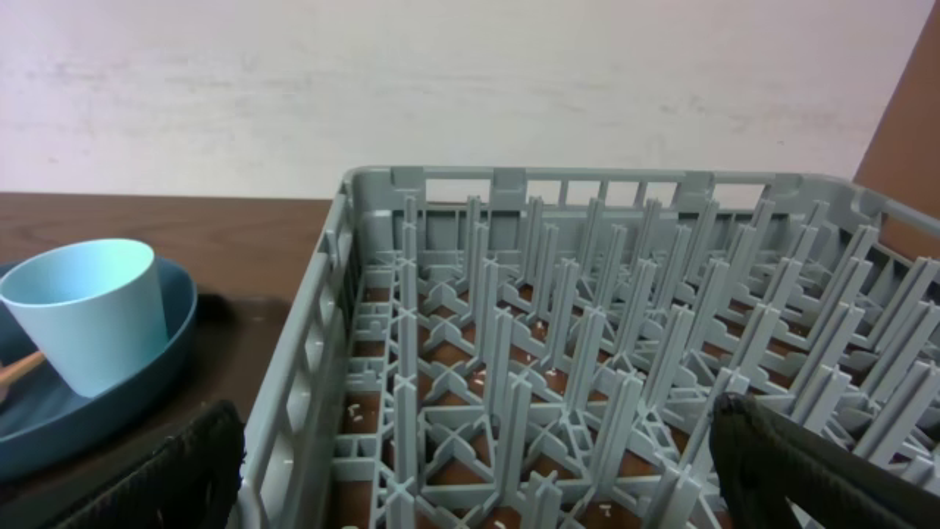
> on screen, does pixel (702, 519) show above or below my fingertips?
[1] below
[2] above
1
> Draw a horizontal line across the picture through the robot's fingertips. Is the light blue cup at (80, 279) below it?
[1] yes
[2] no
2
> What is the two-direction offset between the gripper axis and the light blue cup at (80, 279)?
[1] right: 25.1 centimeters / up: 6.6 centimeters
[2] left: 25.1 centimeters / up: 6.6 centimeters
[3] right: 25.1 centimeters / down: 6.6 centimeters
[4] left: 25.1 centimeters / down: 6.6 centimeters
4
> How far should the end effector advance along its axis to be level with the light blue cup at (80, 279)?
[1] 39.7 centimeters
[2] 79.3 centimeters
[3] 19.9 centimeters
3
